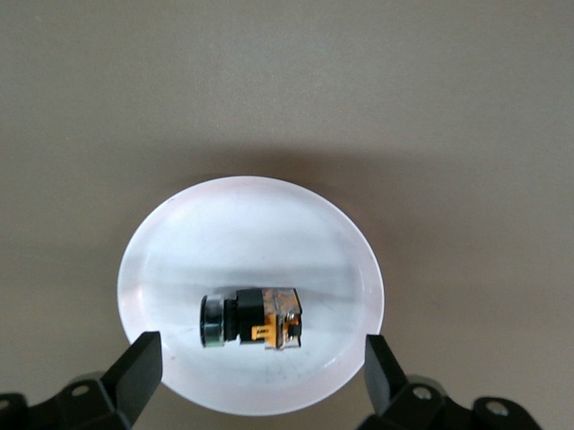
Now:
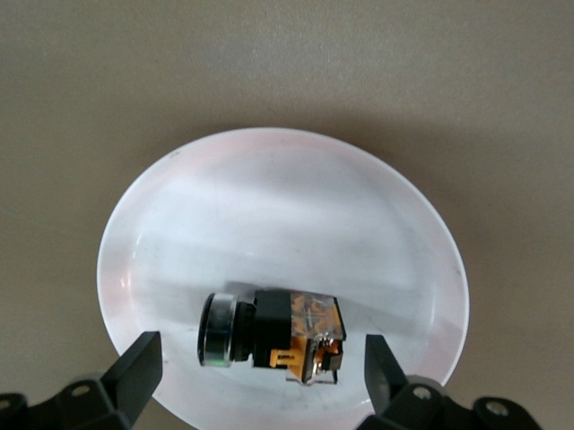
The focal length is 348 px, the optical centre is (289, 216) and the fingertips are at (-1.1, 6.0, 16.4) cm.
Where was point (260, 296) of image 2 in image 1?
[240, 294]
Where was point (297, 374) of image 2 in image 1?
[272, 342]
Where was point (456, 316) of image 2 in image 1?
[376, 288]
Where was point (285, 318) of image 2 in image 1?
[259, 304]
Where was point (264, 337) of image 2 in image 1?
[246, 319]
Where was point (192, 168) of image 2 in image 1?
[182, 209]
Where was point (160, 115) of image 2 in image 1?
[155, 173]
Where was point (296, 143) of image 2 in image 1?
[253, 184]
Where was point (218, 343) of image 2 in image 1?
[214, 329]
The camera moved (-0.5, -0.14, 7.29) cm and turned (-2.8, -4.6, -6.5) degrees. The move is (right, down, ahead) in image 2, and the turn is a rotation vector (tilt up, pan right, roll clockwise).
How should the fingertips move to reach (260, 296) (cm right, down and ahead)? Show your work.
Same point in image 1: (240, 294)
Lens distortion: small
Corrected for the turn = (240, 294) rotated by (2.8, 4.6, 6.5) degrees = (261, 271)
Parallax in y = 271 − 296 = -25 px
Pixels from centre = 271 − 216 = 55 px
Depth = (focal length × move down − pixels from centre × move ahead) / parallax = (348 × (-0.14) − 55 × 7.29) / (-25) = (-48.72 − 400.95) / (-25) = -449.67 / (-25) = 18.0 cm
Right of the camera = (x − centre x) × depth / focal length = (260 − 289) × 18.0 / 348 = -1.5 cm
Down from the camera = (y − centre y) × depth / focal length = (296 − 216) × 18.0 / 348 = 4.1 cm
Offset = (right, down, depth) − fingertips = (-1.5, 4.1, 18.0) − (-1.1, 6.0, 16.4) = (-0.4, -1.9, 1.6) cm
Between the fingers? no
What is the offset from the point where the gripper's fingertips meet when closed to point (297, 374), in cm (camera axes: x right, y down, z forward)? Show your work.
Same point in image 1: (272, 342)
Lens distortion: small
Corrected for the turn = (272, 342) rotated by (2.8, 4.6, 6.5) degrees = (287, 322)
Parallax in y = 322 − 374 = -52 px
Pixels from centre = 322 − 216 = 106 px
Depth = (focal length × move down − pixels from centre × move ahead) / parallax = (348 × (-0.14) − 106 × 7.29) / (-52) = (-48.72 − 772.74) / (-52) = -821.46 / (-52) = 15.8 cm
Right of the camera = (x − centre x) × depth / focal length = (297 − 289) × 15.8 / 348 = 0.4 cm
Down from the camera = (y − centre y) × depth / focal length = (374 − 216) × 15.8 / 348 = 7.2 cm
Offset = (right, down, depth) − fingertips = (0.4, 7.2, 15.8) − (-1.1, 6.0, 16.4) = (1.5, 1.2, -0.6) cm
Between the fingers? maybe
